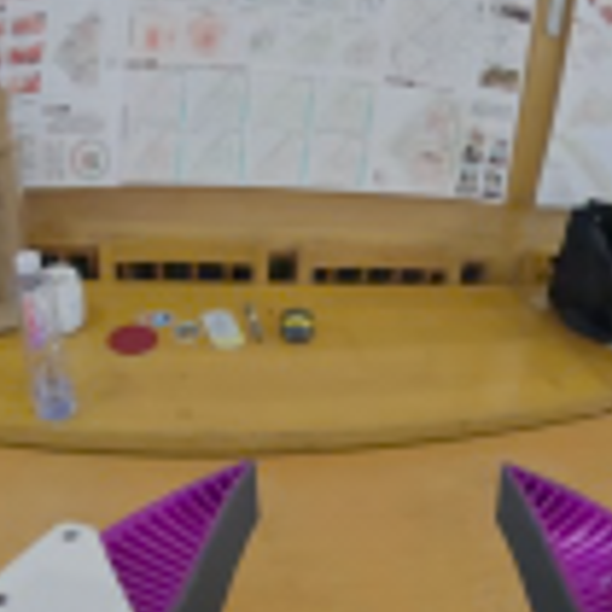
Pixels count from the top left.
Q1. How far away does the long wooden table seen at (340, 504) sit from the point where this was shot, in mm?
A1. approximately 625 mm

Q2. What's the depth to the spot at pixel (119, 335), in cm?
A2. approximately 83.7 cm

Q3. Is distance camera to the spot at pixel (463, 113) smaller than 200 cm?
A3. yes

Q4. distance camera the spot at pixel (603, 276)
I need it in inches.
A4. approximately 33.3 in

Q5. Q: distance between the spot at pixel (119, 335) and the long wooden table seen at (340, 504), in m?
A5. approximately 0.466 m

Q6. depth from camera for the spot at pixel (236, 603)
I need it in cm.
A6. approximately 48.3 cm

